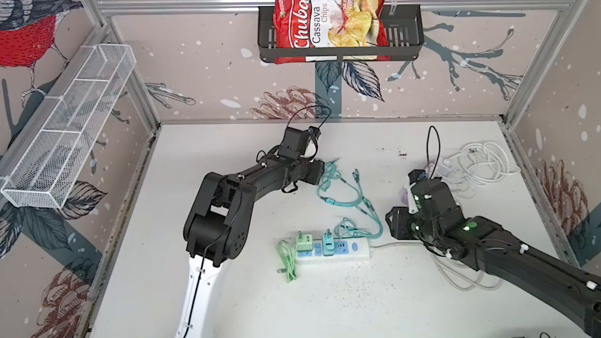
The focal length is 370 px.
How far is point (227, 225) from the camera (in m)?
0.612
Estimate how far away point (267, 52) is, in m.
0.949
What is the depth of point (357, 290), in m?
0.878
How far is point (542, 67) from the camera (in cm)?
110.7
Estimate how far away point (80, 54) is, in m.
0.894
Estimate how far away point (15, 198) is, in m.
0.651
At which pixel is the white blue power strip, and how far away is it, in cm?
(342, 248), 91.7 cm
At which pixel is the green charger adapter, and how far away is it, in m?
(305, 242), 0.881 m
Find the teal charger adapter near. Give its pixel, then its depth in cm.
(328, 239), 88.1 cm
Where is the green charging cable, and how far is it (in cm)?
(288, 255), 90.6 cm
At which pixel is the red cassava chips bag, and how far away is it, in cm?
(313, 25), 90.9 cm
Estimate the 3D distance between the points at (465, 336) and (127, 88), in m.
1.134
